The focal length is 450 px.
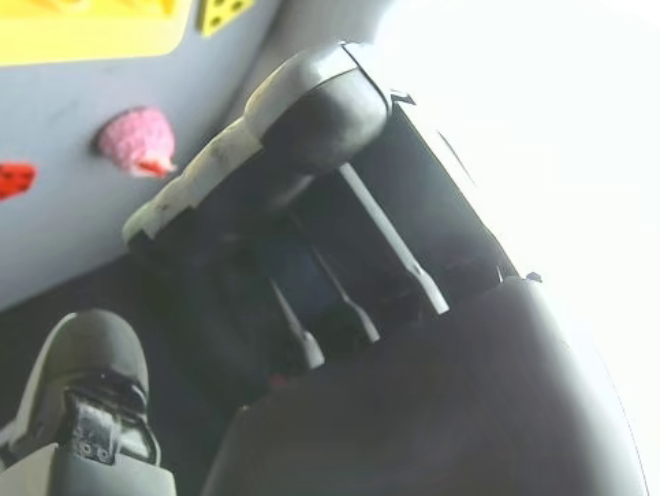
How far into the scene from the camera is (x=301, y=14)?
17.22 inches

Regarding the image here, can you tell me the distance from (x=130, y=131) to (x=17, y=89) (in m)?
0.111

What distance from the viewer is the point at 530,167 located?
0.377m

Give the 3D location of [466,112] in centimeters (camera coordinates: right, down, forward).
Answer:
(11.3, -11.2, 38.6)

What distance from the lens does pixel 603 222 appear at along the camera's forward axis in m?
0.368

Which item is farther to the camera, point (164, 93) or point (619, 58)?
point (164, 93)

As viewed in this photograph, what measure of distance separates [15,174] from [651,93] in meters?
0.512

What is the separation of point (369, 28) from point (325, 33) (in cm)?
5.1

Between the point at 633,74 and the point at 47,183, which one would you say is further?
the point at 47,183

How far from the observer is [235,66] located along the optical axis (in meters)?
0.487

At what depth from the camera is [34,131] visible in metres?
0.379

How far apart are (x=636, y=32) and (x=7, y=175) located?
503 mm

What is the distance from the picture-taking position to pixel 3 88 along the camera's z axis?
1.055 feet

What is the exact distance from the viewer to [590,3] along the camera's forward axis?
1.036 ft

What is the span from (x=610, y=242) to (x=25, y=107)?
477 millimetres

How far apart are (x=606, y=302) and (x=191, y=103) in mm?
453

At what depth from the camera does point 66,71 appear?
1.138 ft

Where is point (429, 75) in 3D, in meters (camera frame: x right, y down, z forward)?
(0.083, -0.143, 0.387)

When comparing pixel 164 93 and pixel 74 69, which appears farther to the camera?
pixel 164 93

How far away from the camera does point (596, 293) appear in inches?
15.62

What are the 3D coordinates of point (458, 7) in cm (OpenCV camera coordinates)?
(9.6, -18.0, 35.0)
